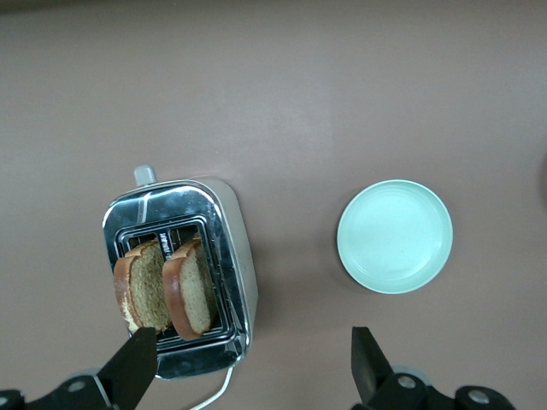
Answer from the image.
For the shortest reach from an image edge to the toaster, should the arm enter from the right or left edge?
left

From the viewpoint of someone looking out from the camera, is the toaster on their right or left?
left

